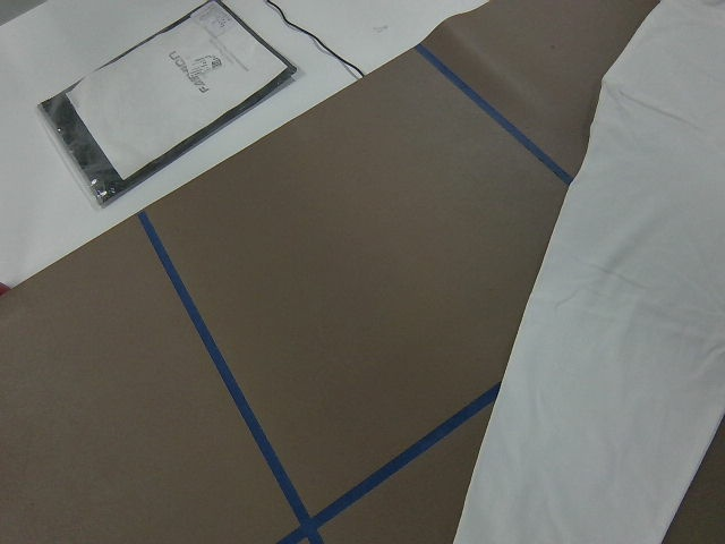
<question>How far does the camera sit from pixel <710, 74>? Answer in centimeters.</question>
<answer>About 58.5 centimeters from the camera.</answer>
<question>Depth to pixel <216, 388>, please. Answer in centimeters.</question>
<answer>Around 51.0 centimeters.</answer>
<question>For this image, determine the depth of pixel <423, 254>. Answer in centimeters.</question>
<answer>Roughly 54.1 centimeters.</answer>
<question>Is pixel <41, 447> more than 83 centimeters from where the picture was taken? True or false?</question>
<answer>false</answer>
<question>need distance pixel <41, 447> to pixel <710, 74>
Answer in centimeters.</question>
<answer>Roughly 80.7 centimeters in a straight line.</answer>
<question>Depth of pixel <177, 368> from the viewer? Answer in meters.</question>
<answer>It's roughly 0.525 meters from the lens.</answer>
